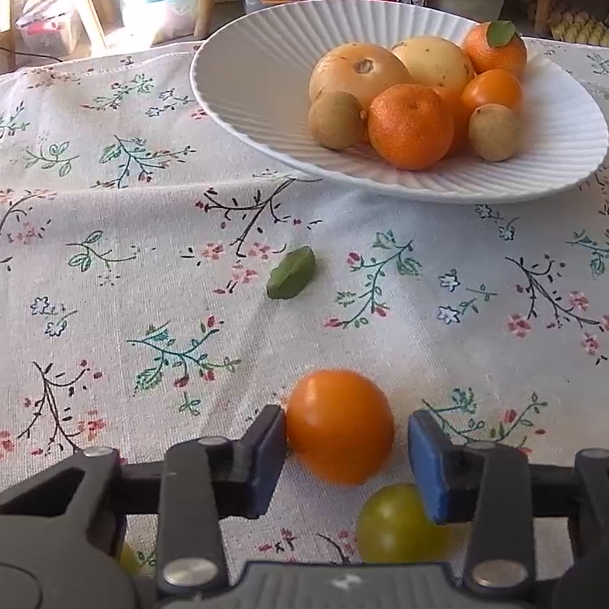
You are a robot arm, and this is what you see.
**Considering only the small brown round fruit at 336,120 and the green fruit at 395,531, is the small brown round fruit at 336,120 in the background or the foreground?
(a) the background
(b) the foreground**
a

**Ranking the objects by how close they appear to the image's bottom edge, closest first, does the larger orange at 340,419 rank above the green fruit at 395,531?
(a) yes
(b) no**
b

